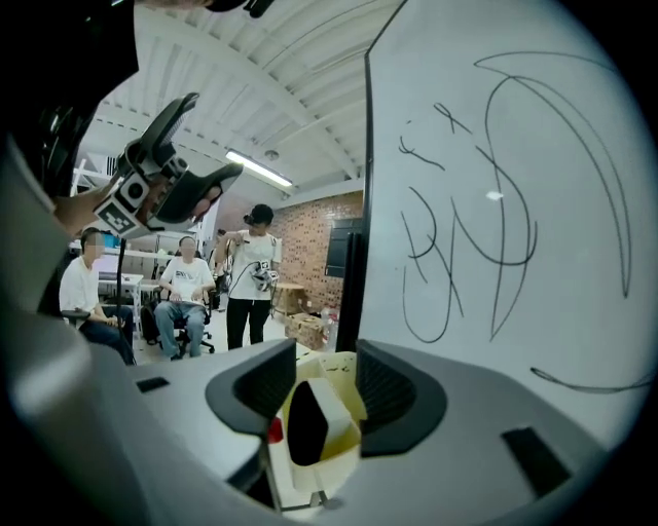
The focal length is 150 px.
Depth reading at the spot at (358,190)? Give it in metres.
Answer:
about 2.49 metres
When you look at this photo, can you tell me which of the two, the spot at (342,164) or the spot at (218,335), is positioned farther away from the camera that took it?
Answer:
the spot at (342,164)
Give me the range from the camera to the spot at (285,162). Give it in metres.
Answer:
about 2.50 metres
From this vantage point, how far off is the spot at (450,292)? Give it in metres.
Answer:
about 0.09 metres
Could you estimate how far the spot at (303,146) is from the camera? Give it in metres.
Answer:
about 2.06 metres
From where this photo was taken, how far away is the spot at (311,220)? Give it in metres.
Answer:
about 3.03 metres
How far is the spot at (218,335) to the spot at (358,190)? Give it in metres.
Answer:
about 3.09 metres
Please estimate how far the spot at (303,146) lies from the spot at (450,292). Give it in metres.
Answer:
about 2.70 metres
